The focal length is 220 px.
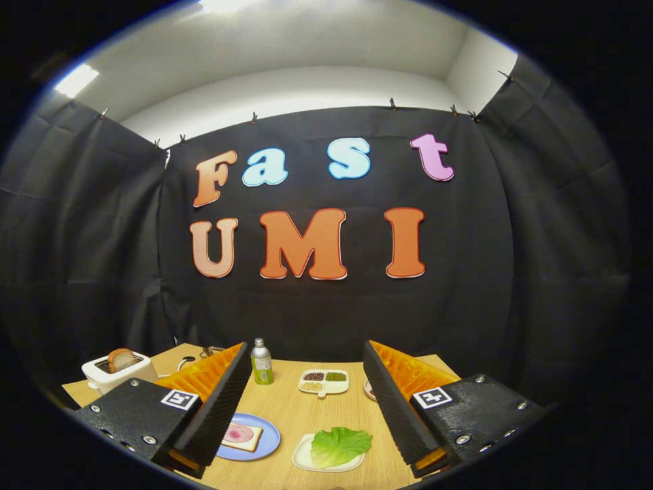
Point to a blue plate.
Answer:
(269, 442)

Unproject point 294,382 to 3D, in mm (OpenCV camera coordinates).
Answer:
(-98, 521, 599)

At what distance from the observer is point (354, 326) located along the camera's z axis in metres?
0.868

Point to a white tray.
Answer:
(303,459)

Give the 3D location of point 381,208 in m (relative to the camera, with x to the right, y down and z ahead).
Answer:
(0.237, -0.178, 0.921)

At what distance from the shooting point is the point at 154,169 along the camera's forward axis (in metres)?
1.137

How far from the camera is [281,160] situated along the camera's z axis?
3.450 ft

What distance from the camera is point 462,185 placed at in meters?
0.883

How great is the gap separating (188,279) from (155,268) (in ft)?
0.897

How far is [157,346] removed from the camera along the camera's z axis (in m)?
0.900

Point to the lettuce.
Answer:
(340, 444)

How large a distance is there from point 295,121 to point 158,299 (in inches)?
57.18

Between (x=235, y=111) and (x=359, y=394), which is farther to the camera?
(x=235, y=111)

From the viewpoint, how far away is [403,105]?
44.21 inches

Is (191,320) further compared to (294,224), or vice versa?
(191,320)

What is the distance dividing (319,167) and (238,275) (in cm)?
70.7

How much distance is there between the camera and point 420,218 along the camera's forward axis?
0.891m

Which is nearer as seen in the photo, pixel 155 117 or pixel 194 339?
pixel 194 339

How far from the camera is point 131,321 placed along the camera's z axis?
0.822 m

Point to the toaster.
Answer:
(118,371)

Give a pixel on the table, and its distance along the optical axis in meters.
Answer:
(290, 408), 0.443 meters

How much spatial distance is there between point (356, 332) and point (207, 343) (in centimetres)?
85.8
